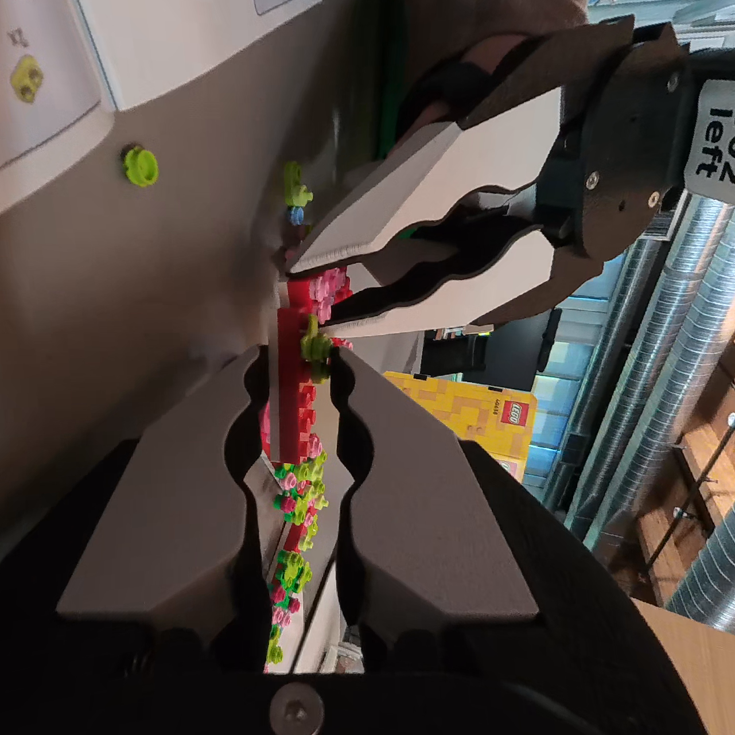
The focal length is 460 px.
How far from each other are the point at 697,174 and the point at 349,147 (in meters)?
0.147

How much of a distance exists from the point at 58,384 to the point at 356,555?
0.215 ft

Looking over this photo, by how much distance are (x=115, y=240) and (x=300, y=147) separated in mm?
112

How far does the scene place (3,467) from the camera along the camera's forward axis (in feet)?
0.239

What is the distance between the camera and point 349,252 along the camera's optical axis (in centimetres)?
14.0

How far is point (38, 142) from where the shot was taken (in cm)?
6.3

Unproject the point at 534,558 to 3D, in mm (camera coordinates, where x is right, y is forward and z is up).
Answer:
(25, 74, -30)

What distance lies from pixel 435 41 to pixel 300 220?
113 mm

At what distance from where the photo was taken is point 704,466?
485.9 centimetres

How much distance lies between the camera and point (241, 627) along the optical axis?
0.178m

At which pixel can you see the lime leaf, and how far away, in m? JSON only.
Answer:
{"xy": [314, 347], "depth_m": 0.132}

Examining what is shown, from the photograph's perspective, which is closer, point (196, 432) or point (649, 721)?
point (649, 721)

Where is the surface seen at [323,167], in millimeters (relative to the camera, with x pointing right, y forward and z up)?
(-23, 214, 90)

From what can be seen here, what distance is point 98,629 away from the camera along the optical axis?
5.6cm

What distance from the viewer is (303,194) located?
0.593 ft

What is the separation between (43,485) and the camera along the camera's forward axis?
82 mm

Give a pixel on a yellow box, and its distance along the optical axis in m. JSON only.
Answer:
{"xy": [466, 413], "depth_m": 0.439}
